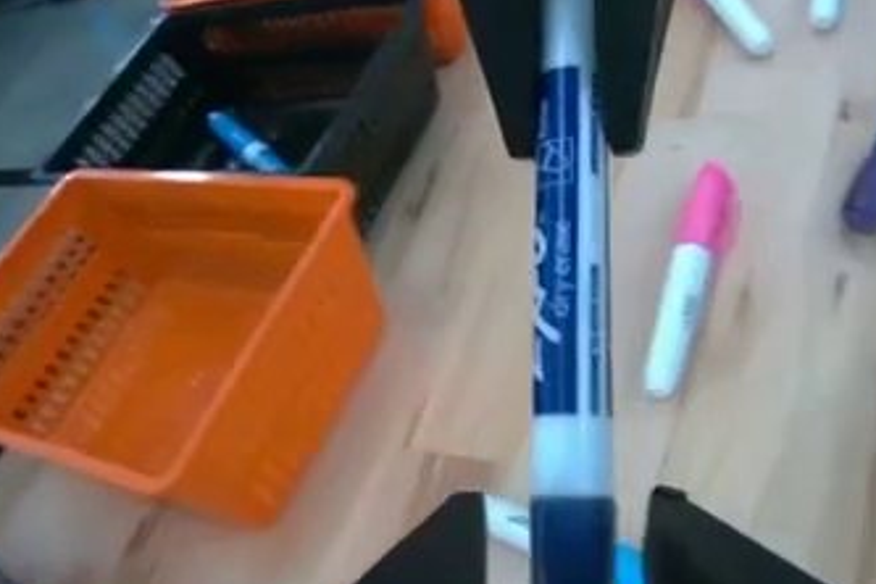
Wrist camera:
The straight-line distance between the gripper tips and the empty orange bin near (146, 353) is eleven inches.
